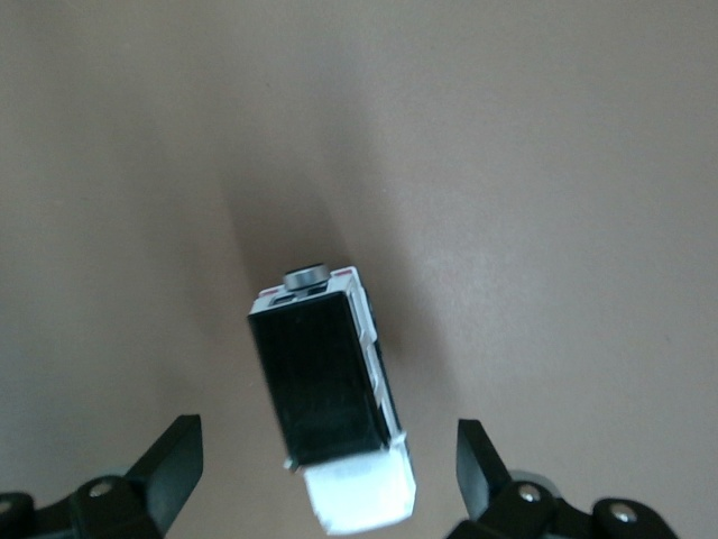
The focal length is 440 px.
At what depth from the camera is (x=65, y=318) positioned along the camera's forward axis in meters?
0.229

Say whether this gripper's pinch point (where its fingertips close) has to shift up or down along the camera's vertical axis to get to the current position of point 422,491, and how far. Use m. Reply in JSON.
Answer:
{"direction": "down", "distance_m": 0.057}

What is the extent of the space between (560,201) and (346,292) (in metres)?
0.125

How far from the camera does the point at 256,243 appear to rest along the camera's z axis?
222 millimetres

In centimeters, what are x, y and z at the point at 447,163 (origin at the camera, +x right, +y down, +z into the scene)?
(4.2, -5.3, 21.5)

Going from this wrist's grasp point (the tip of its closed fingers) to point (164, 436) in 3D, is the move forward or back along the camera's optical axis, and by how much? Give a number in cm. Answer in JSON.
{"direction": "back", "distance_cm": 3.2}

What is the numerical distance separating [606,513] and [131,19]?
0.897 feet

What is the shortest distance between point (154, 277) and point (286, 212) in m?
0.078

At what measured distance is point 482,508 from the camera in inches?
4.54

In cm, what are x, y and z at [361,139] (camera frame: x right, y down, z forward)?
(0.0, -6.5, 21.6)

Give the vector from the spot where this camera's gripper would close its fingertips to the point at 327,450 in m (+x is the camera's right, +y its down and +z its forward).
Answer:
(-0.003, 0.009, 0.002)

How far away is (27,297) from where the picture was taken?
229 mm

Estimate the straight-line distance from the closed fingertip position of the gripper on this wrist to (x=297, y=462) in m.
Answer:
0.020

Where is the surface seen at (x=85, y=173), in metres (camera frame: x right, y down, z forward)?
(-0.143, -0.050, 0.222)

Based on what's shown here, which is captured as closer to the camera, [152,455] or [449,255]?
[152,455]

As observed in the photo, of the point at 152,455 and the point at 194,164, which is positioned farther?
the point at 194,164

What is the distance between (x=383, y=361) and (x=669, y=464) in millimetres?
159

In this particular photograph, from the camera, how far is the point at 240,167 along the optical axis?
8.62 inches

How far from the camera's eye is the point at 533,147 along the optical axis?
0.699 feet

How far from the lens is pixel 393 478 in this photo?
17.1cm

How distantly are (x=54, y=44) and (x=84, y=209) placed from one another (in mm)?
83

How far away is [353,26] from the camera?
0.210 metres

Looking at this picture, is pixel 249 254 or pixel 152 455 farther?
pixel 249 254

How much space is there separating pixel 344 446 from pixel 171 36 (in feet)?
0.688

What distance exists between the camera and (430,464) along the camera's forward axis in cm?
22.9
